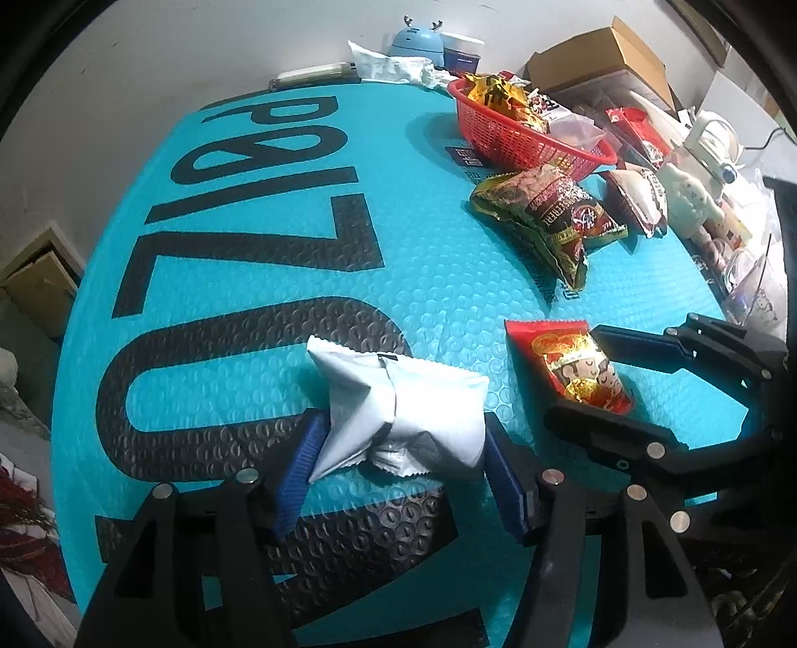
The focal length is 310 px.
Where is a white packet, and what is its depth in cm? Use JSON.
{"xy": [399, 404], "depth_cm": 9.1}
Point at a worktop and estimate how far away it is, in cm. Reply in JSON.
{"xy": [279, 249], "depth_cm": 16.4}
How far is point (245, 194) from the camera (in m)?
0.187
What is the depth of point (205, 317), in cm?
13.8
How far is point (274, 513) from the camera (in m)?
0.064
